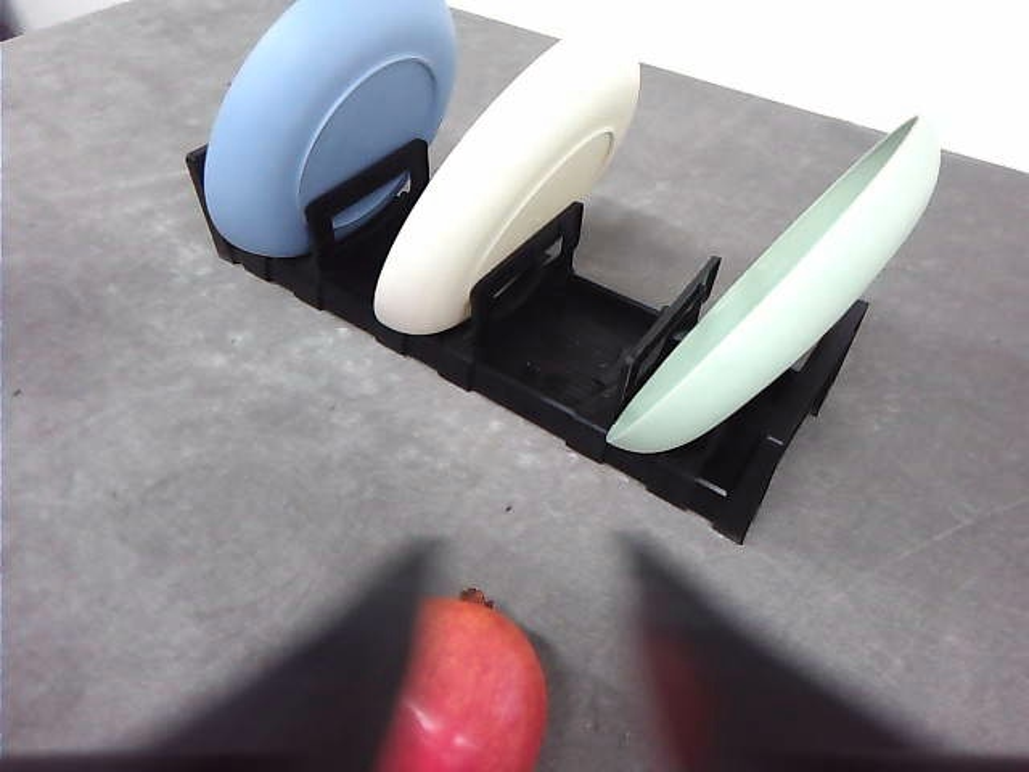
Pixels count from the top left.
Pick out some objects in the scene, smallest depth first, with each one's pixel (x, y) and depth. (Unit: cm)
1. red pomegranate: [473, 698], 24.3 cm
2. light green plate: [804, 282], 25.3 cm
3. cream plate: [547, 139], 32.0 cm
4. blue plate: [332, 89], 37.4 cm

